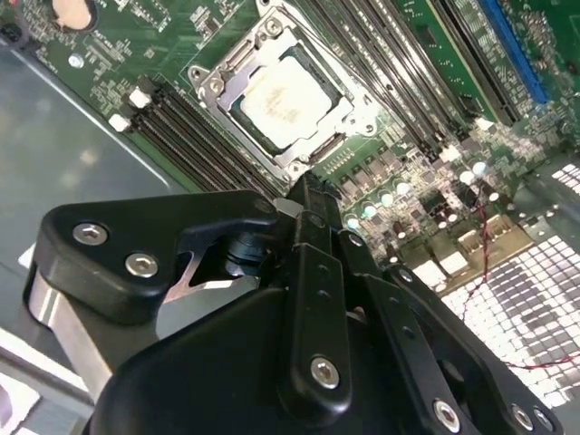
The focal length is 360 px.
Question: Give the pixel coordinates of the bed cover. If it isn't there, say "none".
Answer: none

Question: The surface at x=490, y=53 vs the surface at x=396, y=359, which is nearer the lens? Answer in a sentence.
Answer: The nearer one is the surface at x=396, y=359.

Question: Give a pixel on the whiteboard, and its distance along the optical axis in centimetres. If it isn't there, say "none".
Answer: none

Question: Where in the image do you see the thin silver metal cpu cover, and how far from the camera (in centimetres)? If it isn't there, say "none".
Answer: x=237, y=56, 19.8 cm

Question: how far away is the surface at x=537, y=352 from the camera in this shot
(Unit: centimetres) Tell me briefly.
Answer: Around 18.3 cm.

